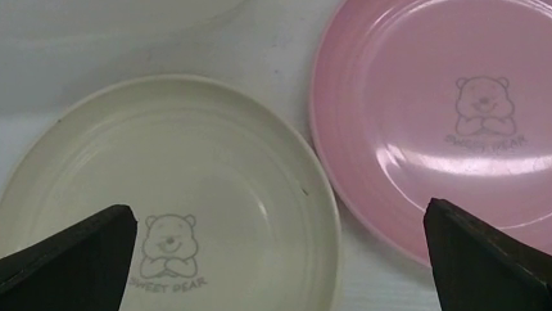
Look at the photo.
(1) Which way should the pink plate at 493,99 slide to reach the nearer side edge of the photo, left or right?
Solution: Right
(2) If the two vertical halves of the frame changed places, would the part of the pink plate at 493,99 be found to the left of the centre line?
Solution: Yes
